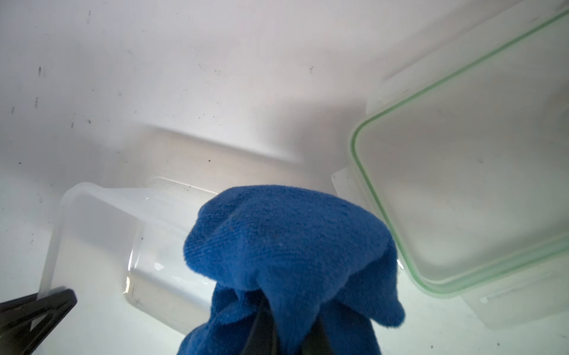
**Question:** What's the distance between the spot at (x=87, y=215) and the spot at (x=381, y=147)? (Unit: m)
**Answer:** roughly 0.323 meters

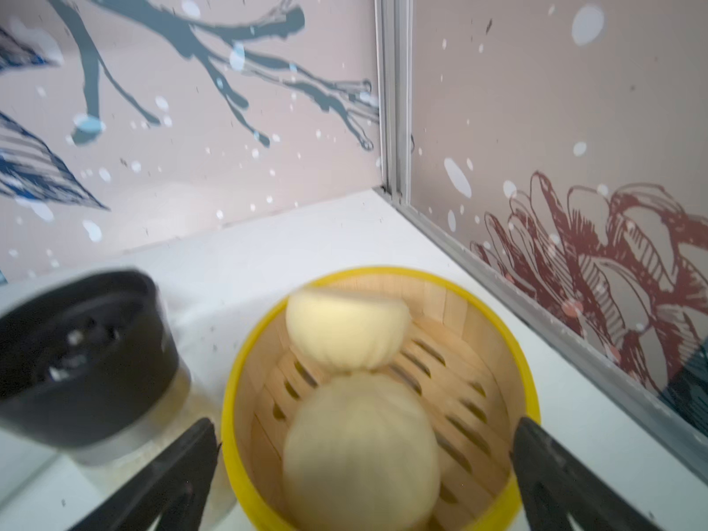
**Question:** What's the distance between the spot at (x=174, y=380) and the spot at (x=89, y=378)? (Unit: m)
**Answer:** roughly 0.035 meters

